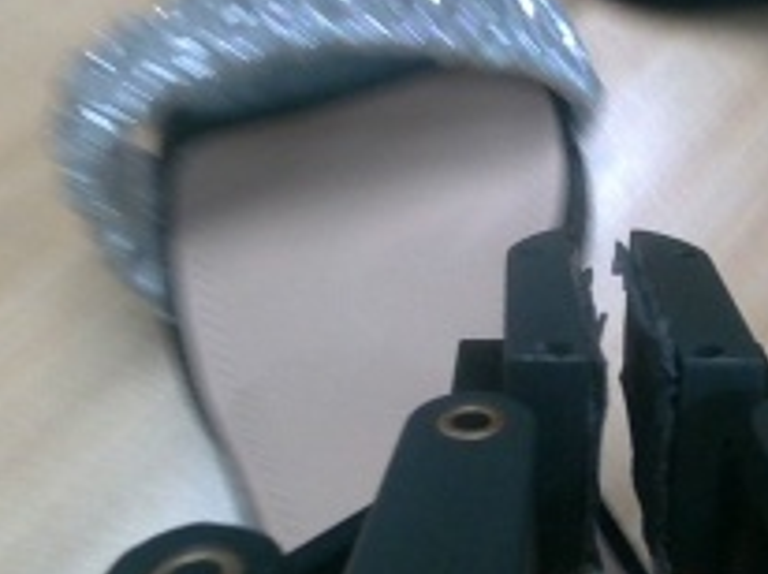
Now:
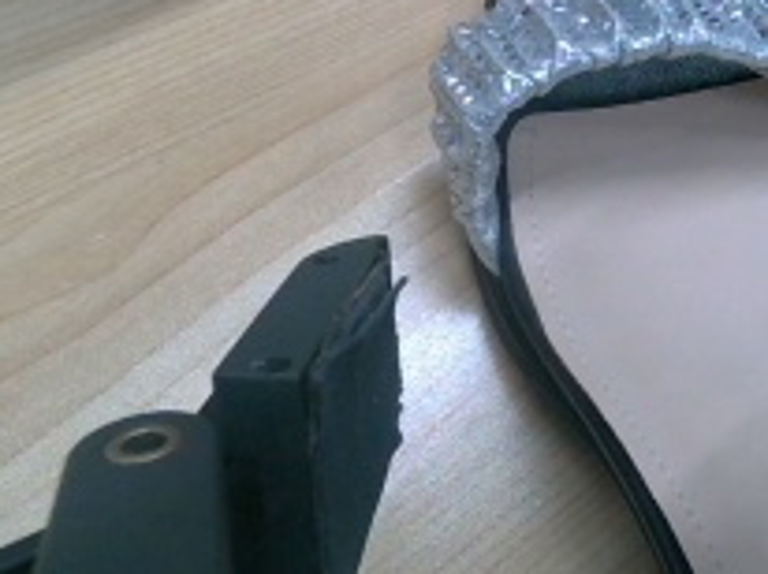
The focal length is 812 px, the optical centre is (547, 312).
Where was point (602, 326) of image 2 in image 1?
[277, 371]
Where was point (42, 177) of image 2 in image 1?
out of view
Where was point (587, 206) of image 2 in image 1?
[272, 234]
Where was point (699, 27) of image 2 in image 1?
[321, 18]
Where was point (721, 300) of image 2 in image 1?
[425, 318]
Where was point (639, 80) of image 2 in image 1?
[316, 78]
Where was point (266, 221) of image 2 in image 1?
out of view
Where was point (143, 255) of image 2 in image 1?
out of view
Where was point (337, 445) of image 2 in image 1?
on the gripper
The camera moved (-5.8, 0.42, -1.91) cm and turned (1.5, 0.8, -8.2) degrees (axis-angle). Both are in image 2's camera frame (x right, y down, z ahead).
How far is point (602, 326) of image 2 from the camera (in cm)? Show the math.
Match in image 1: (277, 371)
Lens distortion: small
With the camera's turn undone = (277, 371) rotated by (-1.5, -0.8, 8.2) degrees = (257, 352)
Parallax in x = 257 - 602 = -345 px
Pixels from centre = 257 - 547 = -290 px
Depth = (focal length · move right - pixels from centre · move ahead) / parallax = (812 · (-5.8) - (-290) · (-1.91)) / (-345) = (-4709.6 - 553.9) / (-345) = -5263.5 / (-345) = 15.3 cm
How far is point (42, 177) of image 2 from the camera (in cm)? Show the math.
Match in image 1: out of view, so can't triangulate
Depth by eye ≈ 16.3 cm
